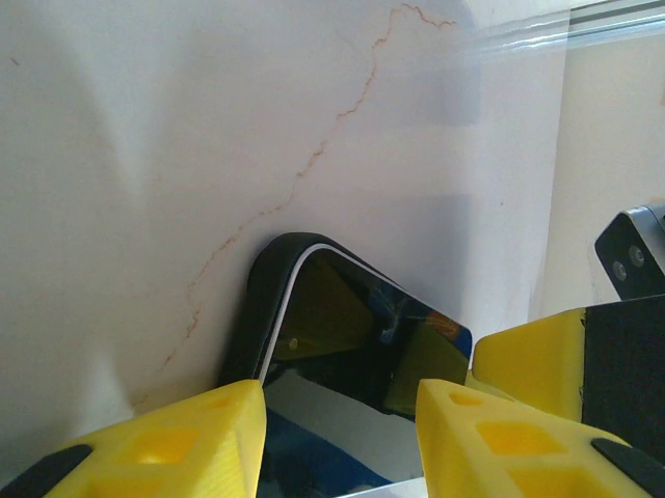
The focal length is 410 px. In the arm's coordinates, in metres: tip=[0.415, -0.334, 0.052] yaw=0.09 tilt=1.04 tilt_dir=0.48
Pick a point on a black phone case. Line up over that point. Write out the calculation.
Black phone case: at (273, 265)
Spot straight below the gripper: (282, 383)
Error right in the picture ≈ 0.003 m
Error up in the picture ≈ 0.029 m
Picture right, in the arm's axes = (cos(yaw), sin(yaw)) = (cos(0.09), sin(0.09)) = (0.996, 0.090)
Picture up, in the arm's axes = (-sin(yaw), cos(yaw)) = (-0.090, 0.996)
Move = error right * picture right + error up * picture up = 0.003 * (0.996, 0.090) + 0.029 * (-0.090, 0.996) = (0.000, 0.029) m
Target = tip + move = (0.415, -0.334) + (0.000, 0.029) = (0.415, -0.305) m
Distance to move = sqrt(0.000^2 + 0.029^2) = 0.029 m
Lined up before the move (within 0.02 m)? 0.029 >= 0.02, so no
